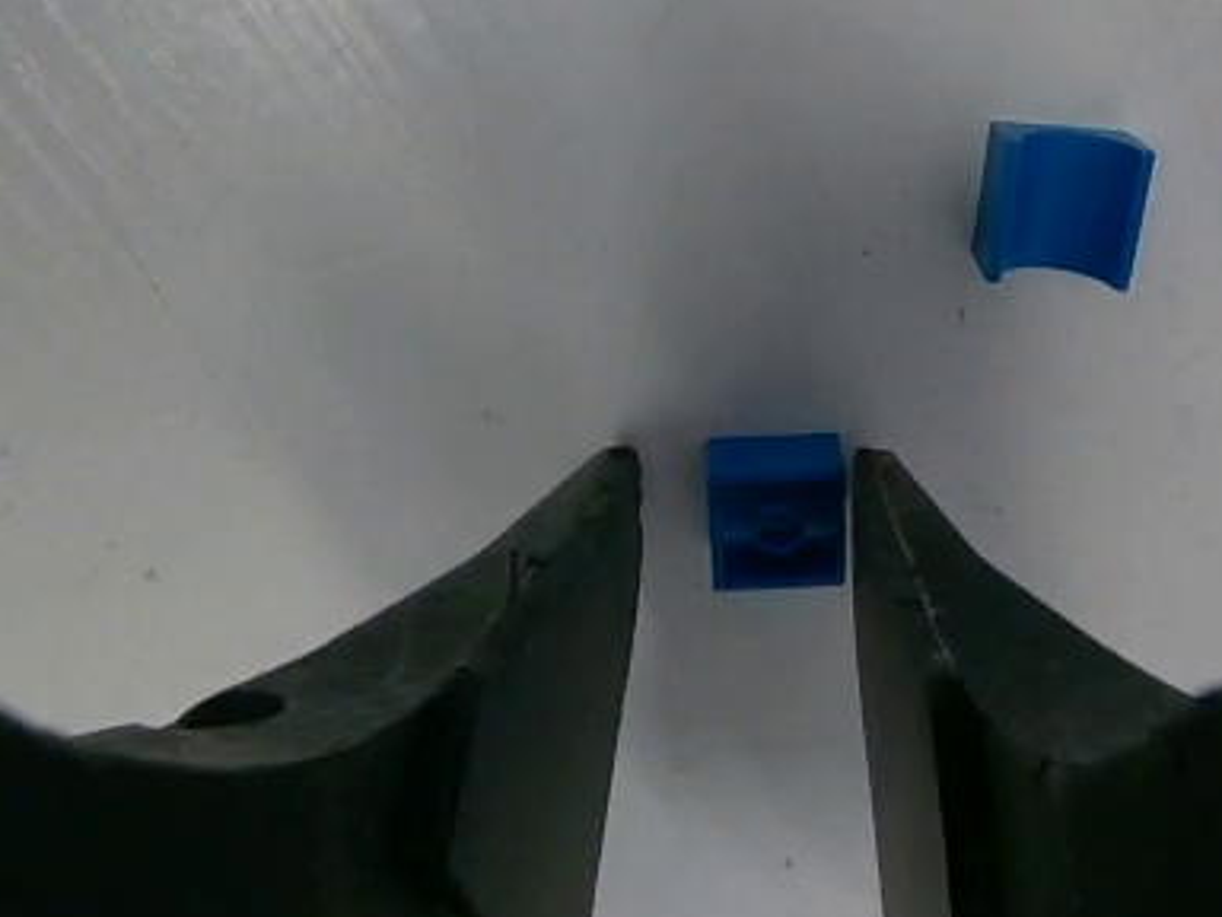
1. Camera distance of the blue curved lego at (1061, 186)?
13.5 centimetres
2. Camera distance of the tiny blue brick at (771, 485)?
14.4 centimetres
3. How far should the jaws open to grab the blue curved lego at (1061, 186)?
1.8 centimetres
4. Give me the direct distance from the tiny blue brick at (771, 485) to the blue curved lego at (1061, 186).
4.7 centimetres
